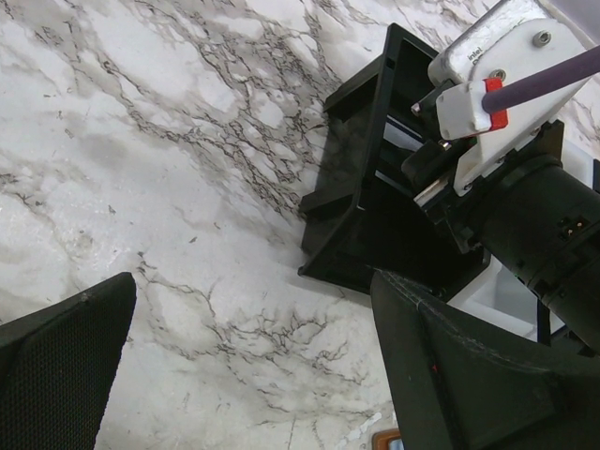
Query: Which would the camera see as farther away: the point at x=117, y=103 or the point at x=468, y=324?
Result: The point at x=117, y=103
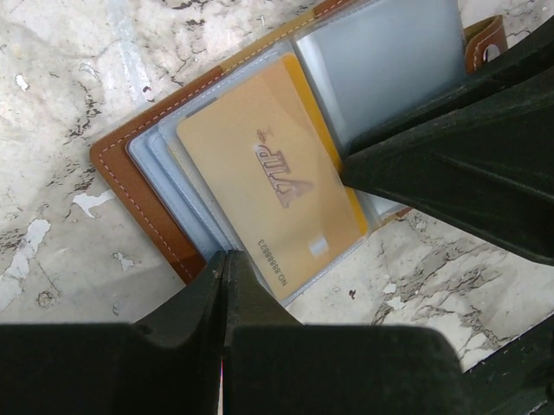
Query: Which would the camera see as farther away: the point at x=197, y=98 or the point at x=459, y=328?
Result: The point at x=459, y=328
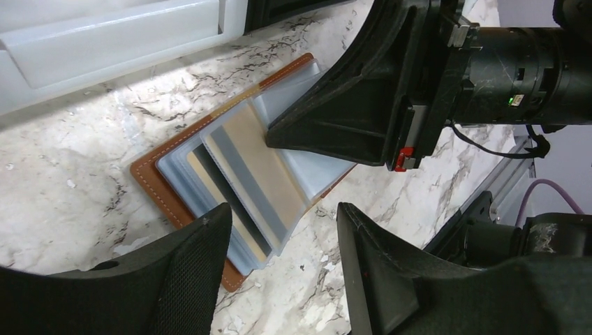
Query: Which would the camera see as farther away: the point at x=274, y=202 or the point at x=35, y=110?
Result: The point at x=274, y=202
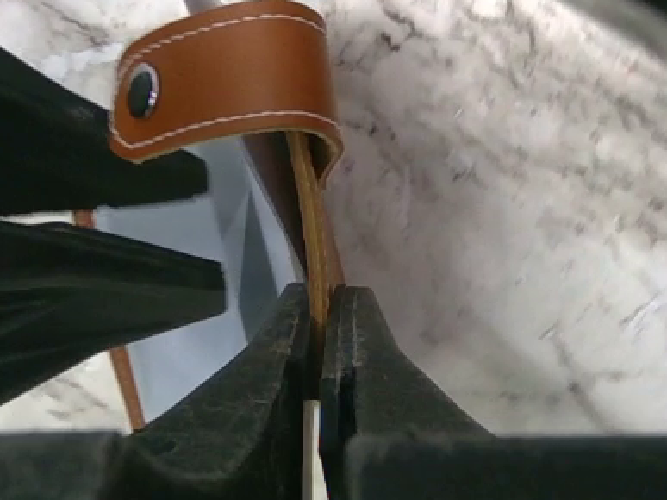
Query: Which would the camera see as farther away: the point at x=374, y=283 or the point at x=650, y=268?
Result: The point at x=374, y=283
